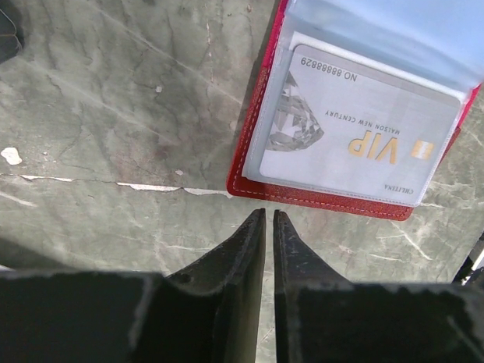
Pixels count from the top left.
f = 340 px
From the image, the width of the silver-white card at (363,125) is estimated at 2.2 inches.
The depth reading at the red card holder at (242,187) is 5.9 inches.
